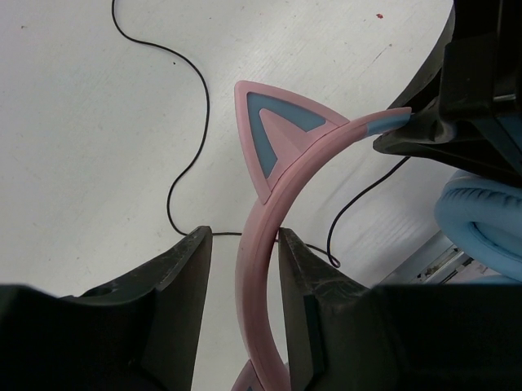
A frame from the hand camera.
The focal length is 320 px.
<question>Which word wrongly describes where the pink cat-ear headband @ [290, 134] is relative to the ear cup @ [477, 209], left or right?</question>
<answer>right</answer>
<question>To switch this shot from landscape to portrait, suppose you rotate it a quarter turn to the right, clockwise. Would the pink cat-ear headband @ [290, 134] then sit above or below the ear cup @ [477, 209]?</question>
<answer>above</answer>
